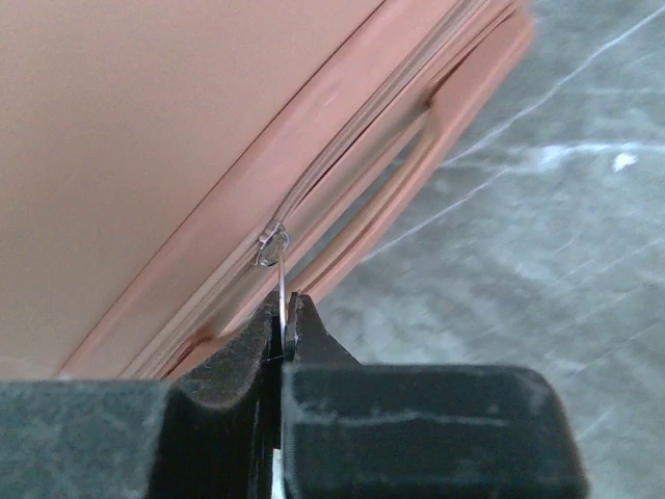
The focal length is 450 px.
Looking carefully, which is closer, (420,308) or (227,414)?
(227,414)

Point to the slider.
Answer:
(269,247)

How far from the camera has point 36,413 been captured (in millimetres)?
31

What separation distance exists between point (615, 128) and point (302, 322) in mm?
206

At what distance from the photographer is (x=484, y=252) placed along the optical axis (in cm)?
23.4

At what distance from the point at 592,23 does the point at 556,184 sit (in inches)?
3.49

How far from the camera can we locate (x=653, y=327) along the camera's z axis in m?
0.21

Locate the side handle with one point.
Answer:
(407, 173)

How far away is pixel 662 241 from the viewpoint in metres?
0.22

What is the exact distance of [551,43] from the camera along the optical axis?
242 millimetres

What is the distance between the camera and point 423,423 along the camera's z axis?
3.2cm

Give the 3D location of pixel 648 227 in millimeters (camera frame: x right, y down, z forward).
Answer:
(151, -11, 221)

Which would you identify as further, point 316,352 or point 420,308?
point 420,308

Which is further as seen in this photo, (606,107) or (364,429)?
(606,107)

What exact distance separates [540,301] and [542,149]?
7.8cm

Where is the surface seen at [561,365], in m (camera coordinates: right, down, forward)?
(0.109, 0.055, 0.220)

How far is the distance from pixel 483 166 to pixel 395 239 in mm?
60

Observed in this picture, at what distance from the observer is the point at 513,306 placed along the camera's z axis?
0.23 meters

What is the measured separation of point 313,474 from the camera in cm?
2.9
